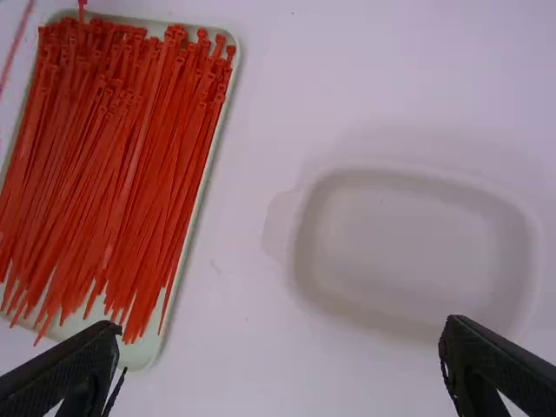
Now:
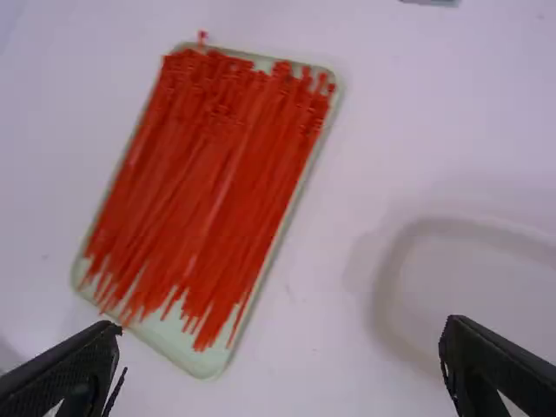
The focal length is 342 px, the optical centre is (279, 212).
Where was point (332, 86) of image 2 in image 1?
[231, 48]
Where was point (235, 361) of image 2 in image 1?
[169, 346]
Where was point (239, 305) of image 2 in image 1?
[165, 288]
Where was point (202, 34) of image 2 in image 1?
[84, 1]
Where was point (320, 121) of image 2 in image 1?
[223, 86]
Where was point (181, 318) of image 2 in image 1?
[105, 313]
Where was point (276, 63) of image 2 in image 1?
[169, 28]
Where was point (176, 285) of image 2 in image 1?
[95, 280]
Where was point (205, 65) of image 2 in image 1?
[90, 35]
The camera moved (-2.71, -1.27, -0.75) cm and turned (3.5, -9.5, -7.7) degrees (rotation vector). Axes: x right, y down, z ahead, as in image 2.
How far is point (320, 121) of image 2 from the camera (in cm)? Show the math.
Match in image 1: (223, 86)
Lens distortion: small
With the camera's turn undone = (223, 86) rotated by (-3.5, 9.5, 7.7) degrees = (296, 108)
Disparity in x = 296 - 320 = -24 px
Pixels from centre = 296 - 279 = 17 px
Depth = (focal length · move right - pixels from centre · move ahead) / disparity = (342 · (-2.71) - 17 · (-0.75)) / (-24) = (-926.82 - (-12.75)) / (-24) = -914.07 / (-24) = 38.1 cm
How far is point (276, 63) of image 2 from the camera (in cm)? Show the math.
Match in image 1: (169, 28)
Lens distortion: small
With the camera's turn undone = (169, 28) rotated by (-3.5, 9.5, 7.7) degrees = (253, 51)
Disparity in x = 253 - 276 = -23 px
Pixels from centre = 253 - 279 = -26 px
Depth = (focal length · move right - pixels from centre · move ahead) / disparity = (342 · (-2.71) - (-26) · (-0.75)) / (-23) = (-926.82 - 19.5) / (-23) = -946.32 / (-23) = 41.1 cm
